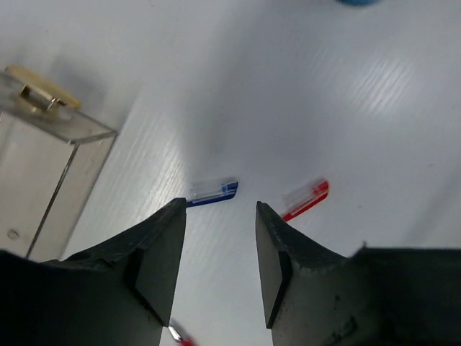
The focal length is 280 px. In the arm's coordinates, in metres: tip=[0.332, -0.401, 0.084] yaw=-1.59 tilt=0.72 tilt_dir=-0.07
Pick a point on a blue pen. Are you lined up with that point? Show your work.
Blue pen: pixel (209, 192)
Spot straight below the gripper: (219, 183)
Offset right in the picture ≈ -0.008 m
Offset up in the picture ≈ -0.008 m
Picture right, in the arm's axes = (cos(yaw), sin(yaw)) = (cos(-1.59), sin(-1.59)) = (-0.019, -1.000)
Picture up, in the arm's axes = (-sin(yaw), cos(yaw)) = (1.000, -0.019)
Move = offset right · picture right + offset up · picture up = -0.008 · (-0.019, -1.000) + (-0.008) · (1.000, -0.019) = (-0.008, 0.008) m
Goal = tip + move = (0.332, -0.401) + (-0.008, 0.008) = (0.324, -0.393) m
Length of the move = √((-0.008)² + 0.008²) = 0.011 m
Lined up (within 0.02 m)? 0.011 < 0.02, so yes
